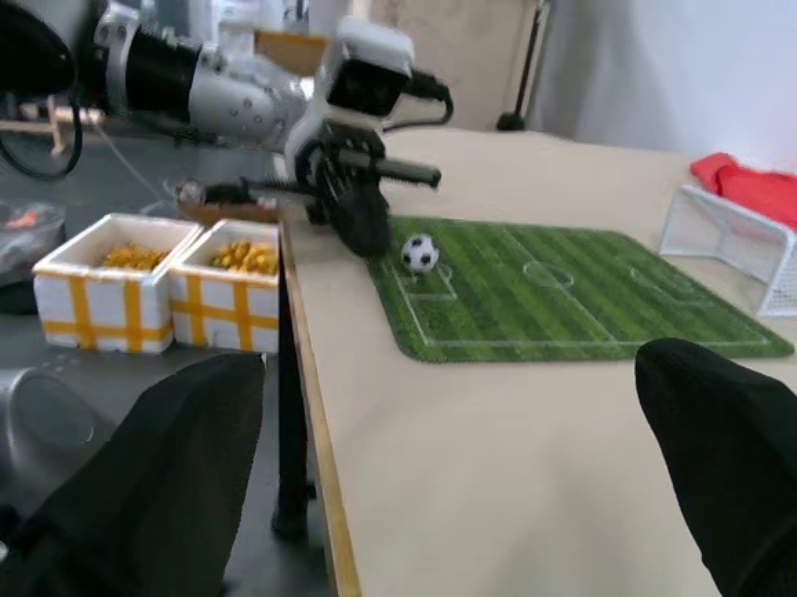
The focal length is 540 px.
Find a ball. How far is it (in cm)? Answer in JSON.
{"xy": [421, 253], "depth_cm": 31.8}
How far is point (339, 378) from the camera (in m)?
0.227
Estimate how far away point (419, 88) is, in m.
0.340
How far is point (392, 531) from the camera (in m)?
0.161
